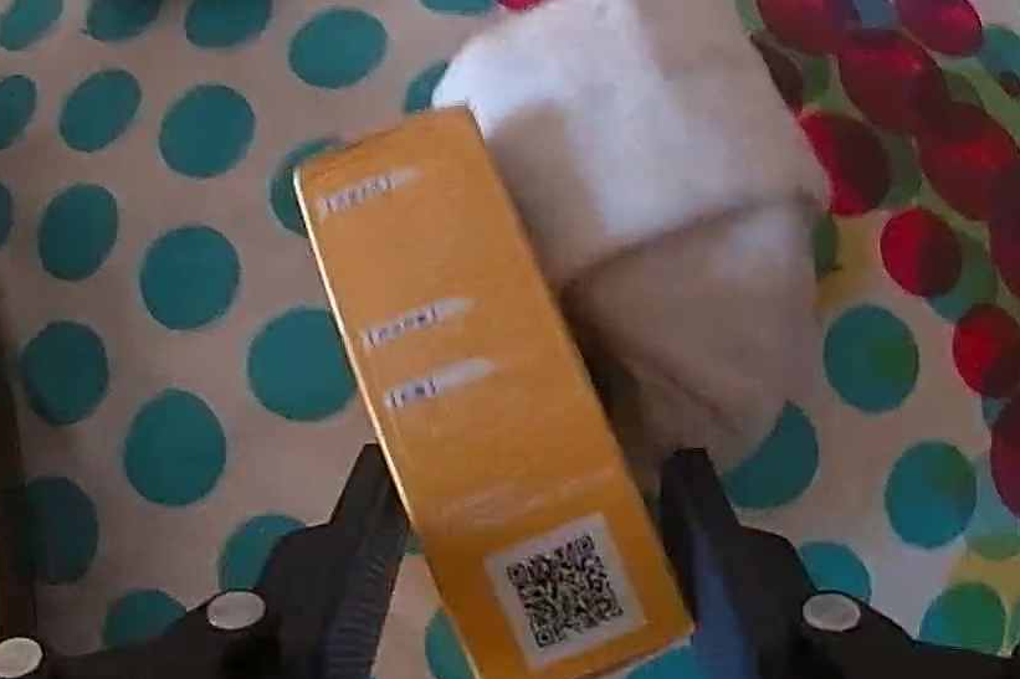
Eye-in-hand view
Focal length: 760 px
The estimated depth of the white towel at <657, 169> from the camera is 11.7 cm.
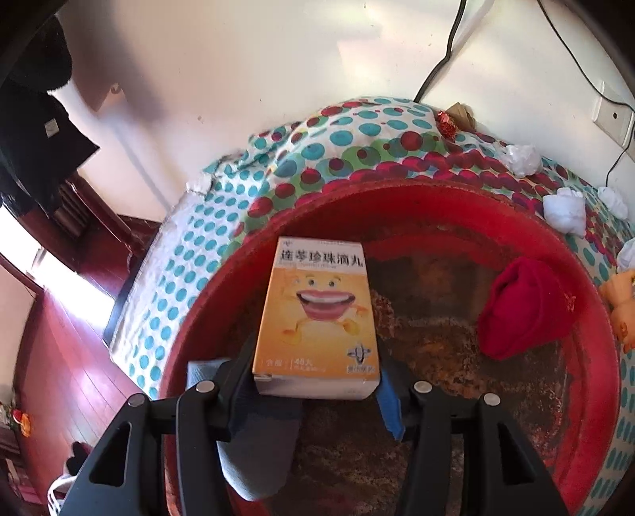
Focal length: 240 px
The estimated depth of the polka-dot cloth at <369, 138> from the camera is 22.5 cm.
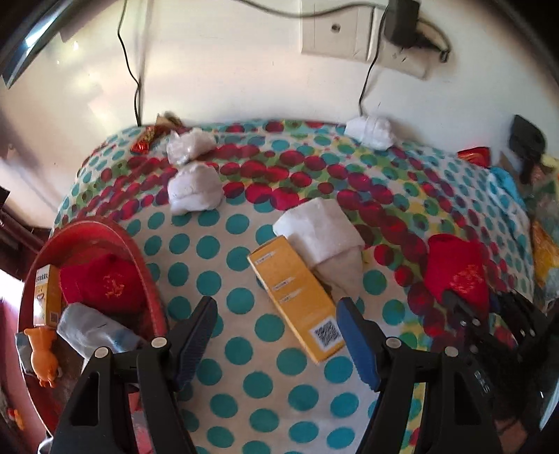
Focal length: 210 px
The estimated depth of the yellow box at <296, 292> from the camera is 13.6 cm.
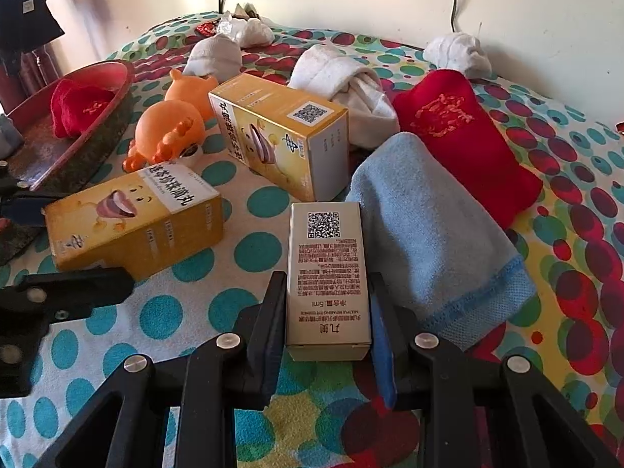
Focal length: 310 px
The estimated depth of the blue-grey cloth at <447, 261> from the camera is 11.3 cm.
